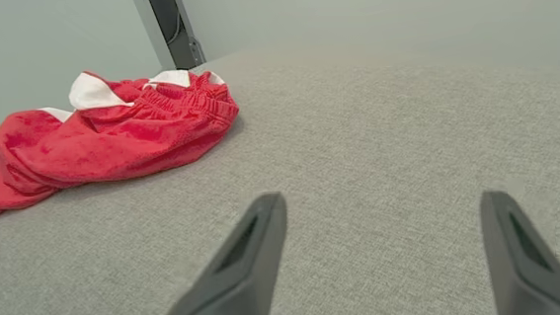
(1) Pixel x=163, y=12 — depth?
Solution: 1265 millimeters
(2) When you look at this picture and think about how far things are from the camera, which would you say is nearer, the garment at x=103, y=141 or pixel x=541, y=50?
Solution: the garment at x=103, y=141
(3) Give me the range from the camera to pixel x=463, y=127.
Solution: 344 millimeters
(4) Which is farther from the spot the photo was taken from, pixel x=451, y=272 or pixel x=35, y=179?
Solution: pixel x=35, y=179
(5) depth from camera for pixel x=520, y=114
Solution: 341 millimeters
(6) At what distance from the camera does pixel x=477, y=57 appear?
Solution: 788 millimeters
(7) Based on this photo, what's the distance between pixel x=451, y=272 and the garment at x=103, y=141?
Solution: 295 millimeters
